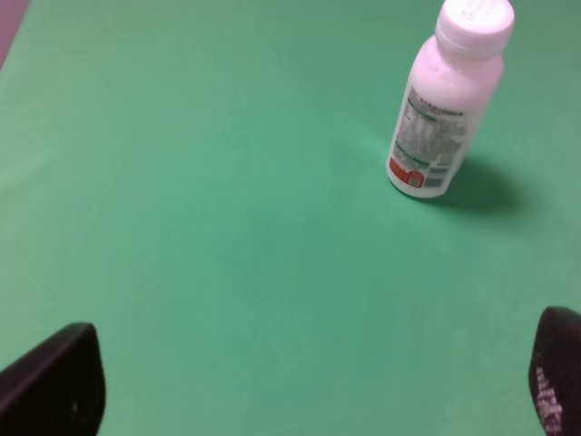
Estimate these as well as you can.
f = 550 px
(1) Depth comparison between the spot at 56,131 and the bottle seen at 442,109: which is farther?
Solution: the spot at 56,131
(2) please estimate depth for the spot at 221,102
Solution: 46.7 centimeters
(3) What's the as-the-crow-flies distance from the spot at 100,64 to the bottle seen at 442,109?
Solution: 30.6 centimeters
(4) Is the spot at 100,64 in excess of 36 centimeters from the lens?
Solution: yep
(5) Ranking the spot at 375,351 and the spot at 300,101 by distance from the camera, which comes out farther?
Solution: the spot at 300,101
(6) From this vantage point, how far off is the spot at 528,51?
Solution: 50.6 centimeters
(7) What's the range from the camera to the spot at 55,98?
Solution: 46.4 centimeters
